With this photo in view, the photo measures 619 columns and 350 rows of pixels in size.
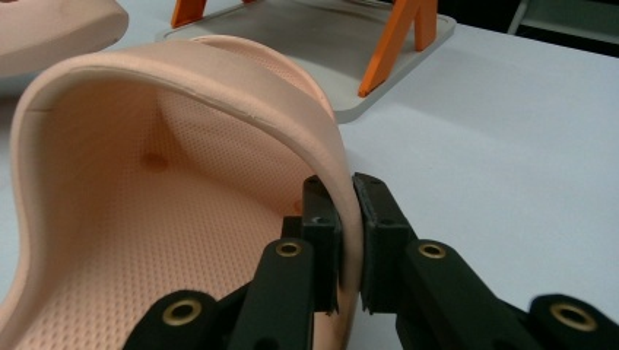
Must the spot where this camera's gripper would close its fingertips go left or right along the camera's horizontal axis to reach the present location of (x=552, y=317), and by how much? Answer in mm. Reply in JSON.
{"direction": "right", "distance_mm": 32}

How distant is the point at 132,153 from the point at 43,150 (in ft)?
0.171

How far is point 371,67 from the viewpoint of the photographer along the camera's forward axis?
0.772 feet

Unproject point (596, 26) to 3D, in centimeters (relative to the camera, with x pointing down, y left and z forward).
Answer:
(-69.6, -134.9, 148.6)

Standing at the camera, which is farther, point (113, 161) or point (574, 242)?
point (574, 242)

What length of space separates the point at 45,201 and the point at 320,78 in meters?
0.217

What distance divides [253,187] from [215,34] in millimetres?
240

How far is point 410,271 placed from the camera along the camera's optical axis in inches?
2.55

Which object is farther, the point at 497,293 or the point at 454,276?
the point at 497,293

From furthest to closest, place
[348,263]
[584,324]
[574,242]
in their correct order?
[574,242], [348,263], [584,324]

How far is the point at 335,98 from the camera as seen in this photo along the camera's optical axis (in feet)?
0.799

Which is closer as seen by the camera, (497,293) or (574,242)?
(497,293)

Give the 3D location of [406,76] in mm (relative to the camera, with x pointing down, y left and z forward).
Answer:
(-91, -90, 293)

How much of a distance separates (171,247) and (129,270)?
2.1cm

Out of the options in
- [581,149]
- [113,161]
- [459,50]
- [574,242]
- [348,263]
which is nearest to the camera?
[348,263]

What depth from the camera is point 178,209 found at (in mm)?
158

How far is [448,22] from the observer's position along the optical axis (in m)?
0.371

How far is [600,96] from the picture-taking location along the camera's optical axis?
272 millimetres

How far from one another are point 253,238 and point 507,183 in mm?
157

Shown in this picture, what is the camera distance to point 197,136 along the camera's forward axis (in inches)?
6.56

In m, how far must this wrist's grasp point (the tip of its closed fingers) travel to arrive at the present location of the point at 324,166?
0.033

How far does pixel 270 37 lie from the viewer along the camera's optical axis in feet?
1.093

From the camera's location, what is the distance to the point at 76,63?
75 mm

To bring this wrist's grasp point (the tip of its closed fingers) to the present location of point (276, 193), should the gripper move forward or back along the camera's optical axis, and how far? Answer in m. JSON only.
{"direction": "forward", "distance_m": 0.057}

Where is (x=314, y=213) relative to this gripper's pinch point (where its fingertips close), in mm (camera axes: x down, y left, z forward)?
(3, 7, -33)

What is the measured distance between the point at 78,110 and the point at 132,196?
0.204 feet

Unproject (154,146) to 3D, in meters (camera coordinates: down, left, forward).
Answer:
(-0.014, 0.075, 0.154)
